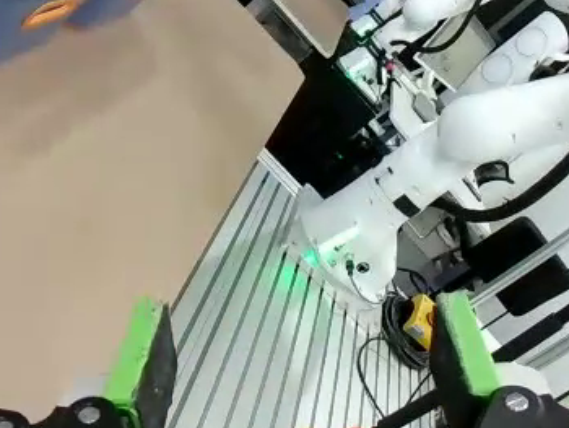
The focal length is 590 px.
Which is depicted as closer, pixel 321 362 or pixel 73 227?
pixel 73 227

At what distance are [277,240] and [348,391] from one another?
0.881 feet

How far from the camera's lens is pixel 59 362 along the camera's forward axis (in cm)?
33.8

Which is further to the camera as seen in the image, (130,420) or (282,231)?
(282,231)

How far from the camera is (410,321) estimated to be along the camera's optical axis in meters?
1.04

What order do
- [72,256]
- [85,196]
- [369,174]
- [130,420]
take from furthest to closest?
1. [369,174]
2. [85,196]
3. [72,256]
4. [130,420]

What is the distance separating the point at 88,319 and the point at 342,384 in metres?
0.54

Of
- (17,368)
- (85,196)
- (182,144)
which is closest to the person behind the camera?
(17,368)

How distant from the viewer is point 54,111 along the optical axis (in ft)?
1.54

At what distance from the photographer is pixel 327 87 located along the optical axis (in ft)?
6.75

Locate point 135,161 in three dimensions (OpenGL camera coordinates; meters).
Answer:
(-0.135, 0.046, -0.522)

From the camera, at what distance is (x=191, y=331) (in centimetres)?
67.7

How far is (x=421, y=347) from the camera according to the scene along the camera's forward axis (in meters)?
1.06

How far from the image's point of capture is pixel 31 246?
37.4 cm

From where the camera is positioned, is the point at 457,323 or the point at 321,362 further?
the point at 321,362

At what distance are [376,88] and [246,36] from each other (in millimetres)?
1283

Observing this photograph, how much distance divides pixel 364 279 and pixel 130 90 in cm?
56.5

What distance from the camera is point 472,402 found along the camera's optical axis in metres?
0.11

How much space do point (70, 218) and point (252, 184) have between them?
1.951ft

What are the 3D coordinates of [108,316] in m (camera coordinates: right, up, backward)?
(-0.122, -0.072, -0.392)

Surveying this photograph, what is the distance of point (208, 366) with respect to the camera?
660 millimetres

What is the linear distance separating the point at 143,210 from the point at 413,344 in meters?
0.69

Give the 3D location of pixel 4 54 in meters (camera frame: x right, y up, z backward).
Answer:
(-0.232, 0.127, -0.435)
